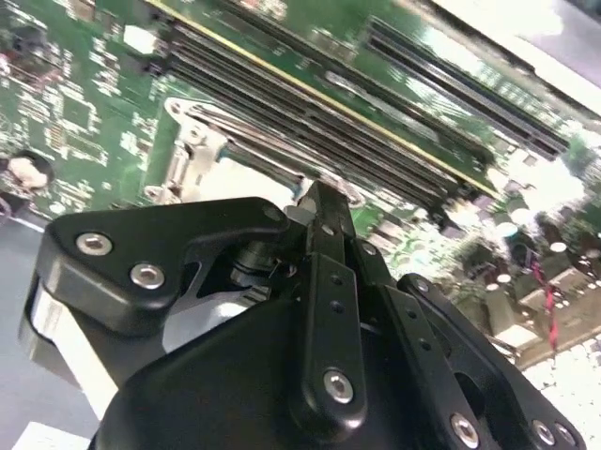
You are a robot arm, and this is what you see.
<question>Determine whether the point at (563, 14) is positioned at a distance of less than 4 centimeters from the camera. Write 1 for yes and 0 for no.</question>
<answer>0</answer>
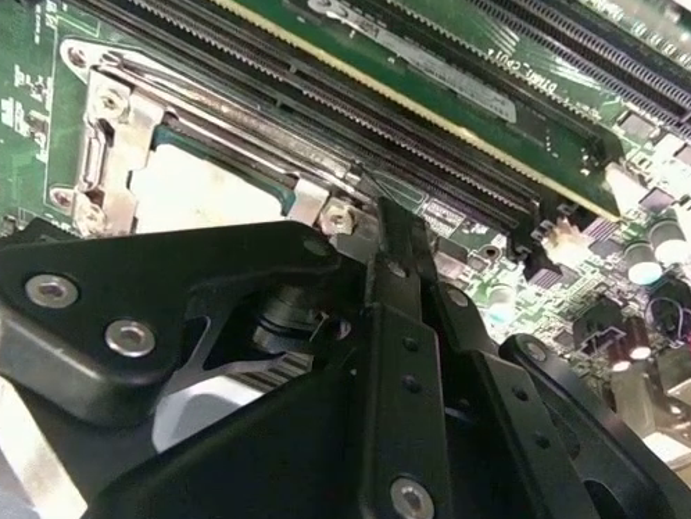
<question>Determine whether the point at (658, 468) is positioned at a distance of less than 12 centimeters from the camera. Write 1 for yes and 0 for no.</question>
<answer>1</answer>
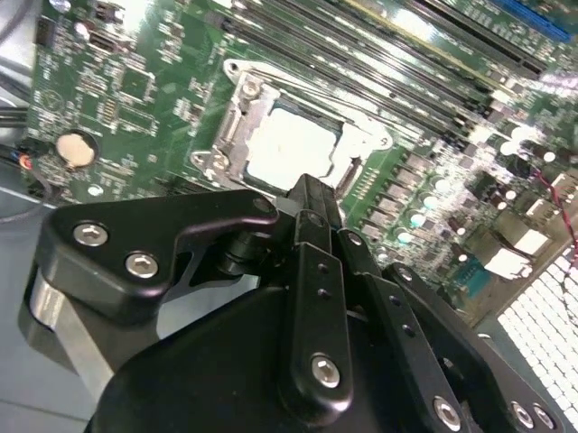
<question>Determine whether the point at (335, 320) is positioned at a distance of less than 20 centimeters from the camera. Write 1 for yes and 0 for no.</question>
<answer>1</answer>
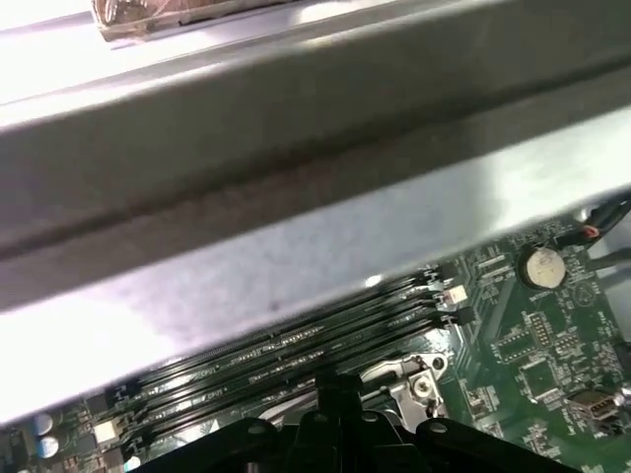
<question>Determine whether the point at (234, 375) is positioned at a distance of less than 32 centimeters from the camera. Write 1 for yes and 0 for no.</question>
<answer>1</answer>
